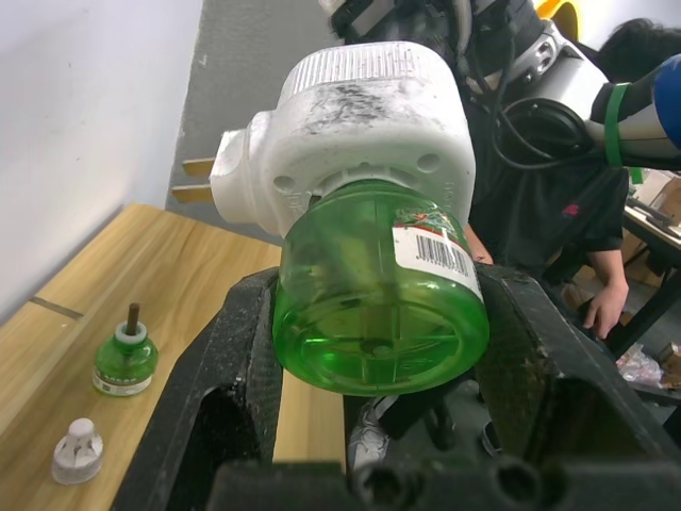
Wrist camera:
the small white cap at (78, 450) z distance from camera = 24.2 centimetres
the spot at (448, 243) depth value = 8.2 centimetres
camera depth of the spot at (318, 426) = 34.4 centimetres
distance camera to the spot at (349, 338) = 8.0 centimetres
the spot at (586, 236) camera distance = 98.6 centimetres
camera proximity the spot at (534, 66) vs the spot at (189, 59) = The spot at (534, 66)
